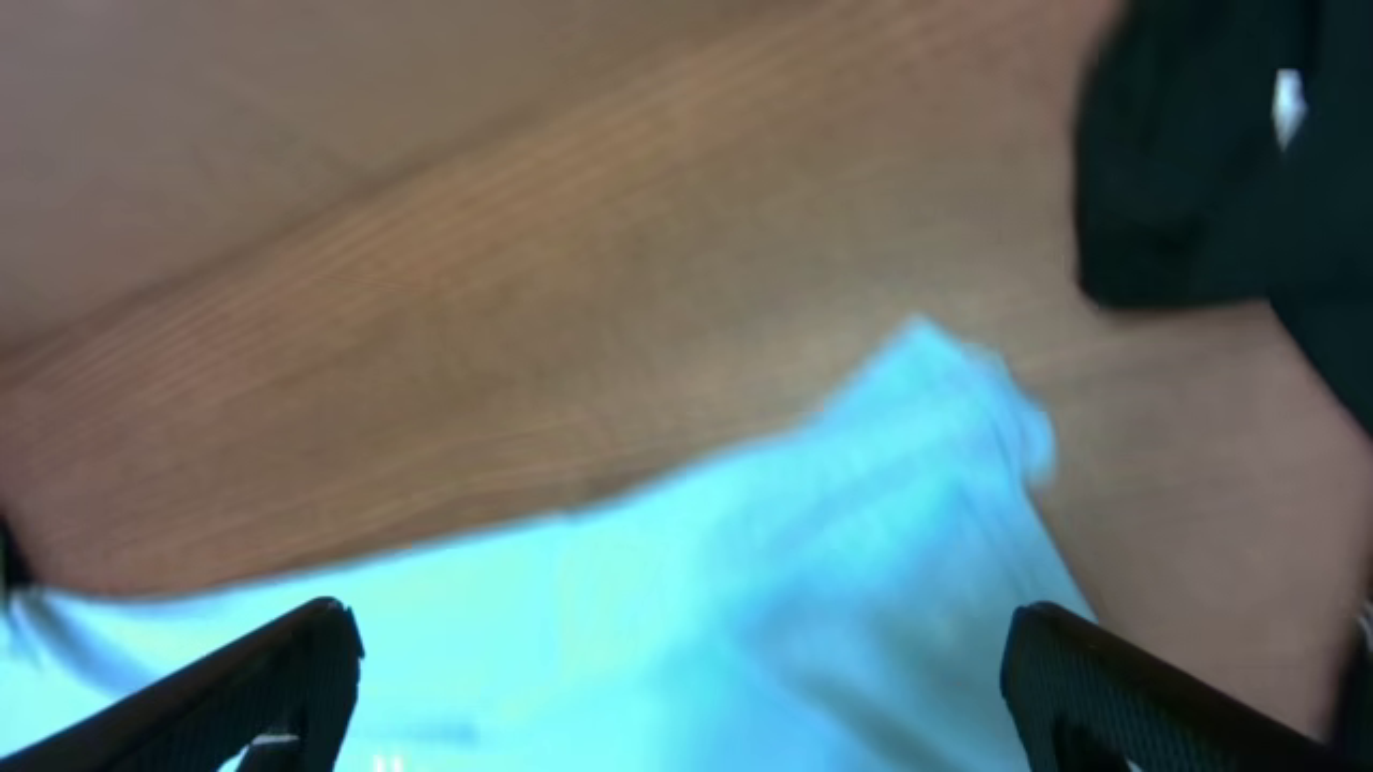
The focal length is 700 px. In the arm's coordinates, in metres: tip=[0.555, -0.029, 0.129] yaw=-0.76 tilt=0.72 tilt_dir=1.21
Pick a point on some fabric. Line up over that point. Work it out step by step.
Fabric: at (745, 620)
Spot straight below the gripper: (819, 584)
Error right in the image ≈ -0.024 m
Error up in the image ≈ -0.011 m
Image right, in the arm's axes = (cos(yaw), sin(yaw)) = (cos(-0.76), sin(-0.76)) = (0.725, -0.689)
Image up, in the arm's axes = (-sin(yaw), cos(yaw)) = (0.689, 0.725)
Move = error right × image right + error up × image up = -0.024 × (0.725, -0.689) + (-0.011) × (0.689, 0.725) = (-0.025, 0.009) m
Target = tip + move = (0.555, -0.029) + (-0.025, 0.009) = (0.530, -0.020) m
Length of the move = √((-0.025)² + 0.009²) = 0.027 m
Lined up before moving (within 0.02 m)? 0.027 ≥ 0.02, so no
